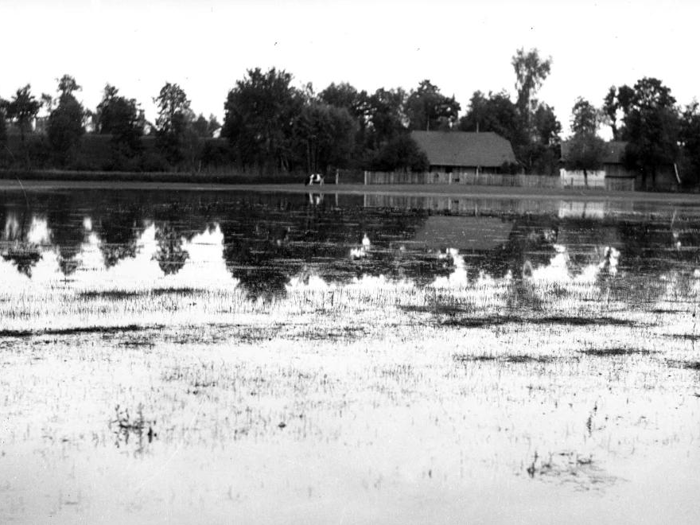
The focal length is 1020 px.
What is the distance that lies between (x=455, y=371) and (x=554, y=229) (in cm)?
2502

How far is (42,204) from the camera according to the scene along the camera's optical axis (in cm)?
4513

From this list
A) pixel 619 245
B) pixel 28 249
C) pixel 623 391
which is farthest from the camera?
pixel 619 245

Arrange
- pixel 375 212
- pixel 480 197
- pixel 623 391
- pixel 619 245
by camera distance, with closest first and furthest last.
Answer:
1. pixel 623 391
2. pixel 619 245
3. pixel 375 212
4. pixel 480 197

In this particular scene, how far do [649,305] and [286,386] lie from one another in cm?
835

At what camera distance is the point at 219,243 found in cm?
2638

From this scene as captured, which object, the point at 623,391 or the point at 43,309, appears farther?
the point at 43,309

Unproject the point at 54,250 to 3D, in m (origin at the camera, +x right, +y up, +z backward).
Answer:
(-6.77, 0.28, -23.42)

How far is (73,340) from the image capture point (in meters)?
12.3

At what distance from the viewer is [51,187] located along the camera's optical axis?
70.7 metres

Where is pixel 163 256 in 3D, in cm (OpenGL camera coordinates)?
(-416, 13, -2281)

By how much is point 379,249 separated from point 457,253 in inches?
78.1

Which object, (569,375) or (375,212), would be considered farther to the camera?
(375,212)

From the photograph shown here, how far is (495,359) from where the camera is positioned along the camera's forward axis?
11.9m

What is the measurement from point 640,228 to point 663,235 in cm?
375

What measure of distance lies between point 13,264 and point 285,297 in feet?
22.0

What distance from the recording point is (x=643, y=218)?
45.7 meters

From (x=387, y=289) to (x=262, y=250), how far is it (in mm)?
7604

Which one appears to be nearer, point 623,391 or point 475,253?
point 623,391

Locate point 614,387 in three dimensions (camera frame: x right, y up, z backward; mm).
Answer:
(2763, -1309, -10645)

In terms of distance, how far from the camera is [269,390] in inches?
397

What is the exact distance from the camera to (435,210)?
47.3 metres

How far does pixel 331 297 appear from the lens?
16596 millimetres
